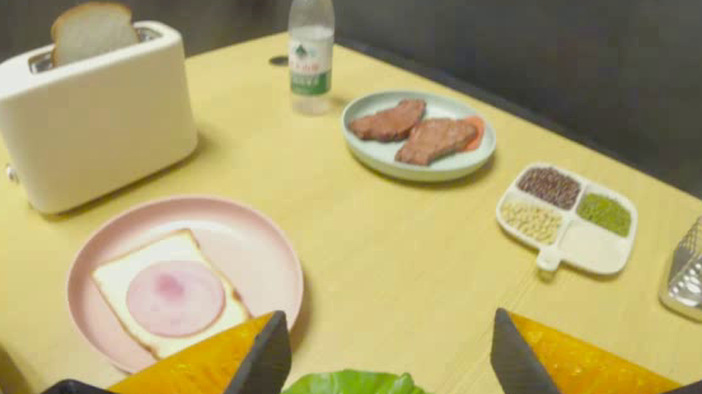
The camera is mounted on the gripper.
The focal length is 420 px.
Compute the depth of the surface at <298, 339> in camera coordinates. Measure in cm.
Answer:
~32.4 centimeters
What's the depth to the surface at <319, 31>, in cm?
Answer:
~51.1 centimeters
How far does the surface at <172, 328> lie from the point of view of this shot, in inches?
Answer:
~11.2 inches
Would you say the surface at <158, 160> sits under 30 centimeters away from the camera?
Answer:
nope
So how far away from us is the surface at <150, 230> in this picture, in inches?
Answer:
~15.1 inches
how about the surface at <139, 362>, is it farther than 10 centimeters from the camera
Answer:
yep
